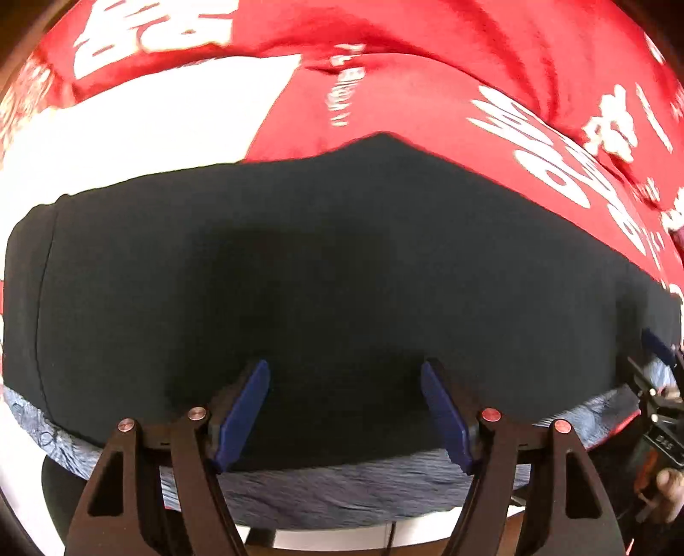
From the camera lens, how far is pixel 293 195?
13.8cm

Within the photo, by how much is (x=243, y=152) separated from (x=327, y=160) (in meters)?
0.08

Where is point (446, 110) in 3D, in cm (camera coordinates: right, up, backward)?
(11.8, 20.7, -23.5)

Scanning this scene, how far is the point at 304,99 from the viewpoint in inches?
9.23

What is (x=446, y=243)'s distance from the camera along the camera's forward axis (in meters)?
0.14

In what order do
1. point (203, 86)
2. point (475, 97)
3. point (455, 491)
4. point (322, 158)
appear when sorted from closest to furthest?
point (455, 491), point (322, 158), point (203, 86), point (475, 97)

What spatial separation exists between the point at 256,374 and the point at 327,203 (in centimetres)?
9.4

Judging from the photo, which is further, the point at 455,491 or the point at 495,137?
the point at 495,137

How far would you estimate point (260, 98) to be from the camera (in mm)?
205

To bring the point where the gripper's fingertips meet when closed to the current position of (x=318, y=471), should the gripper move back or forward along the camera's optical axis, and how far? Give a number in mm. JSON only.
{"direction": "back", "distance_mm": 28}

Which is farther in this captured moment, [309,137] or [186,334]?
[309,137]

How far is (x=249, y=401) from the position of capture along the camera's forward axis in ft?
0.29

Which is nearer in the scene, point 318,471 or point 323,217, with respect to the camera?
point 318,471

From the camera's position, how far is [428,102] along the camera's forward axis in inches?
9.50

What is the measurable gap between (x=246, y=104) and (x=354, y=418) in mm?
274

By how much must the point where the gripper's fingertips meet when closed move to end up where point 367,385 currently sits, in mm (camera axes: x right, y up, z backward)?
(11, -9, 15)

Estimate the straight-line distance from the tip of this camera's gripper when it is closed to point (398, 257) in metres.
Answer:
0.06

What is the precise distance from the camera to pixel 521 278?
137 millimetres

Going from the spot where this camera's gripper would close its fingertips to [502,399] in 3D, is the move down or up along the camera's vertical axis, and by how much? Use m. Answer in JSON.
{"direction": "down", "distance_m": 0.025}

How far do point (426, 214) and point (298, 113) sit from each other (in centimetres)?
18.0

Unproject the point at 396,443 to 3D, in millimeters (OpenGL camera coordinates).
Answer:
(25, -73, -109)

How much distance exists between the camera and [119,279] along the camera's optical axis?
11.5 centimetres

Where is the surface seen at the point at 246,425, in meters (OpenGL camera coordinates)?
(-0.035, -0.048, -0.081)

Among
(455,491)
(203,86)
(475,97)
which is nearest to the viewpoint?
(455,491)

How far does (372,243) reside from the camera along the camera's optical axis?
13.3cm

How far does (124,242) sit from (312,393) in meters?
0.15

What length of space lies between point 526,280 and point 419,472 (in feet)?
0.42
